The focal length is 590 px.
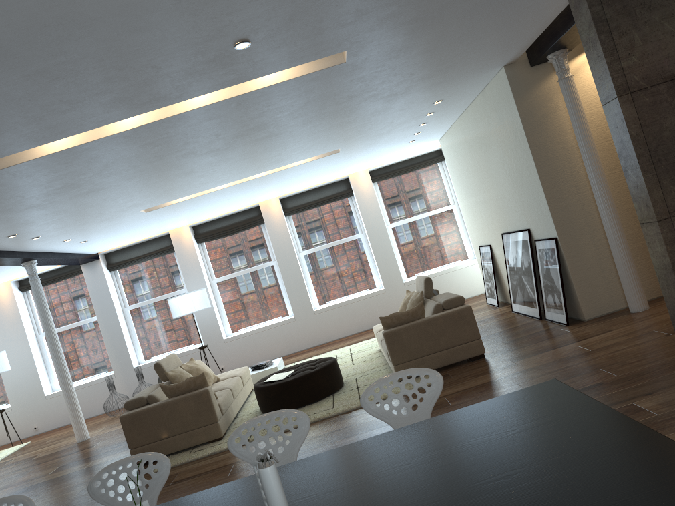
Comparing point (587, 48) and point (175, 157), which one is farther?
point (175, 157)

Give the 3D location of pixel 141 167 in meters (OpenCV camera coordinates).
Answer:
(-2.02, -0.88, 6.12)

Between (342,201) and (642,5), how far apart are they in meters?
7.78

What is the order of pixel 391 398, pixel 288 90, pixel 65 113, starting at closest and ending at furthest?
pixel 391 398 < pixel 65 113 < pixel 288 90

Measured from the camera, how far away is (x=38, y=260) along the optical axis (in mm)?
9357

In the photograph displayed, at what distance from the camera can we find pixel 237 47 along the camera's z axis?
384cm

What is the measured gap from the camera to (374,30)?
432 cm

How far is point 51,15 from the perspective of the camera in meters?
2.82

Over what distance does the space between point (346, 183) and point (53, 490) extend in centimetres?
747

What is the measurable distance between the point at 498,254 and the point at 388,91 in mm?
3982

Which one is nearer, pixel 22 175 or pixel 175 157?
pixel 22 175

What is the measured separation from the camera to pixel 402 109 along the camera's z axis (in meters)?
7.24

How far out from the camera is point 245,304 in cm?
1189

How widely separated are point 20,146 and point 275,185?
5763mm

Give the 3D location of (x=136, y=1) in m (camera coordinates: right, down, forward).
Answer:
(-1.00, -1.25, 2.93)

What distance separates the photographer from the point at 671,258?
456 cm

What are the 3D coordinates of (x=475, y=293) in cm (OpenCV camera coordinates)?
(271, 79, 1159)

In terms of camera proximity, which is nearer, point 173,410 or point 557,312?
point 173,410

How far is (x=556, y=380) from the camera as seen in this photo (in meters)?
2.45

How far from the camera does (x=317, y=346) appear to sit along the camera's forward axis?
37.6 feet

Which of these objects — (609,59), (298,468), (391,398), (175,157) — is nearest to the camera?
(298,468)

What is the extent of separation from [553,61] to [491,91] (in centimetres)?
100

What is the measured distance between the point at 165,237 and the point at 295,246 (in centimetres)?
259
